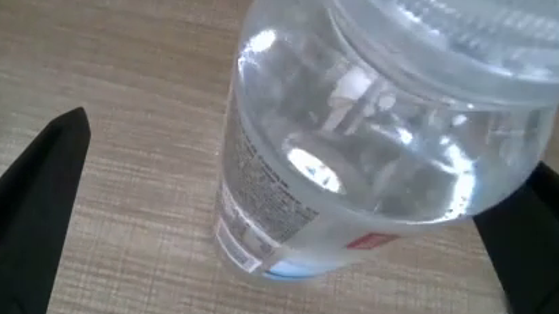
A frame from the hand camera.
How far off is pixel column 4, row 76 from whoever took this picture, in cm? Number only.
23.9

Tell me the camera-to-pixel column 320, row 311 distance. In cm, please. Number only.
23.4

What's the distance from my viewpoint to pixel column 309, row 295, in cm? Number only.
23.6

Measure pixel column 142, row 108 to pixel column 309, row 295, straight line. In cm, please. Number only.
13.8

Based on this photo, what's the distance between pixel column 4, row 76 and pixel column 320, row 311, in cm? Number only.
21.8

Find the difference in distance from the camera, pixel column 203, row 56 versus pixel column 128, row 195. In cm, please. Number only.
3.9

